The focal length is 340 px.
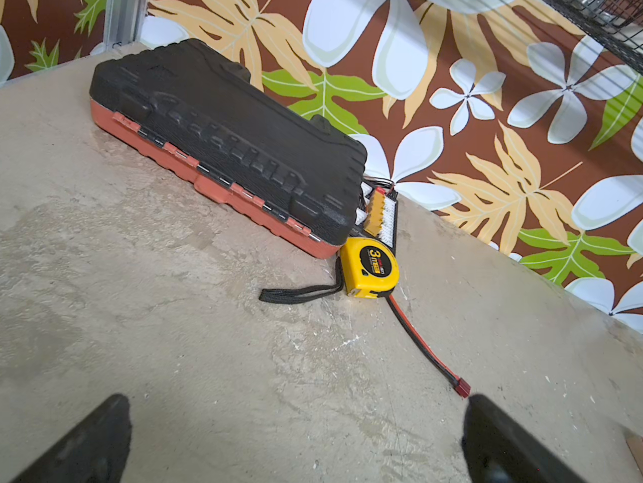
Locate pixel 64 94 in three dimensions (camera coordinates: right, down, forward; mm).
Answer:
(-255, -136, 309)

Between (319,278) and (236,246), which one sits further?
(319,278)

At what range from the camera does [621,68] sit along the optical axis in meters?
0.464

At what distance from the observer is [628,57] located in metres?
0.372

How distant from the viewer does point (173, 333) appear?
0.723 ft

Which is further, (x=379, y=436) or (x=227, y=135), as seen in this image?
(x=227, y=135)

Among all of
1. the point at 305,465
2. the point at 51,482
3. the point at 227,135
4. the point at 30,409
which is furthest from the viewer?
the point at 227,135

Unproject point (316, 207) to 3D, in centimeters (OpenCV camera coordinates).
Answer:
(-0.6, -2.9, 30.2)

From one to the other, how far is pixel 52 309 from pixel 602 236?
762 mm

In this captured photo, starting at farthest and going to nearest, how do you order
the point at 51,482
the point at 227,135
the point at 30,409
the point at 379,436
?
the point at 227,135 → the point at 379,436 → the point at 30,409 → the point at 51,482

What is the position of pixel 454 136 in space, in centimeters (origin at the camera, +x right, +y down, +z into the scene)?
(20.5, -15.4, 53.9)

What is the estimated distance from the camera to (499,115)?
1.681 feet

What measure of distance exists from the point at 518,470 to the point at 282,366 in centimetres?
18.7

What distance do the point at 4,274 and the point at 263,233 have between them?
193mm

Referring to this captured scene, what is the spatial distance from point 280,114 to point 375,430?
310mm

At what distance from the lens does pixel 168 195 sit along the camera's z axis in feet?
0.969

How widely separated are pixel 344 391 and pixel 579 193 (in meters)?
0.532

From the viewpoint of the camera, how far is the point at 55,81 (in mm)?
314

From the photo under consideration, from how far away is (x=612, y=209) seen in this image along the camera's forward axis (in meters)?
0.581

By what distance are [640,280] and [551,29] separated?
0.470 meters

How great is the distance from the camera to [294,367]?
0.826 ft

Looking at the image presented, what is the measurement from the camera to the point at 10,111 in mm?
263
